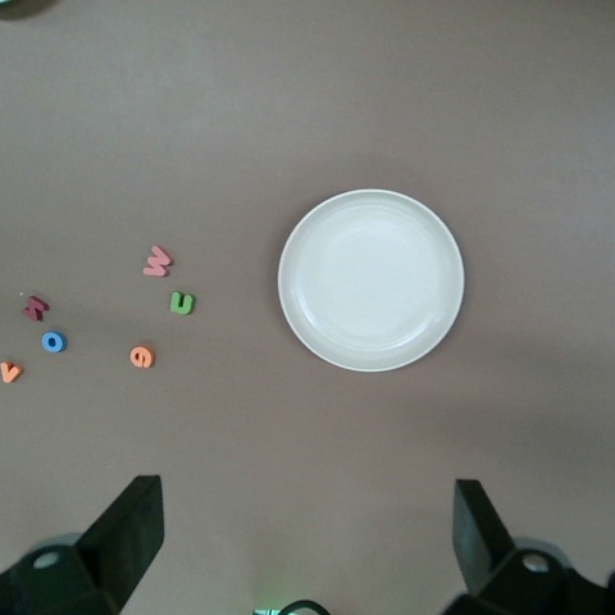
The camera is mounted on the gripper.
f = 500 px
Do we move right or left to line up with the beige plate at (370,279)?
[A] left
[B] right

B

If the gripper moves 30cm in the direction it points, is it still short of the beige plate, or not?
[A] Yes
[B] No

A

